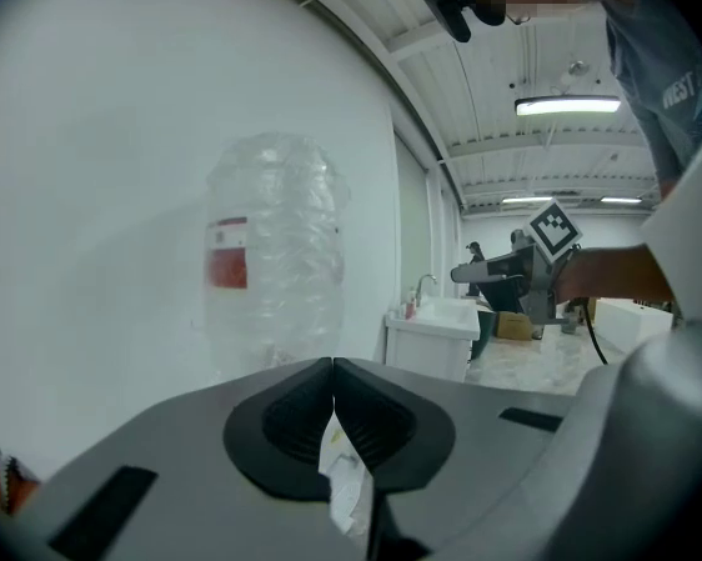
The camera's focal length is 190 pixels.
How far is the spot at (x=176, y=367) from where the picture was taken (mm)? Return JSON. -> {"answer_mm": 308}
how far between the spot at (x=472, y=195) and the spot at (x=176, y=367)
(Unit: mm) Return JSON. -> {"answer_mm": 4665}
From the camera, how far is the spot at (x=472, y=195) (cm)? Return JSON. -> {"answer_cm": 336.8}
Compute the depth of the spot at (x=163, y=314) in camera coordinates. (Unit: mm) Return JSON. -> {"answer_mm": 291}
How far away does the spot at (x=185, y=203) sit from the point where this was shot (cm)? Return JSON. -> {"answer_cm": 31.3}
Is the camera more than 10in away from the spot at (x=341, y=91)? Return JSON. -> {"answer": true}
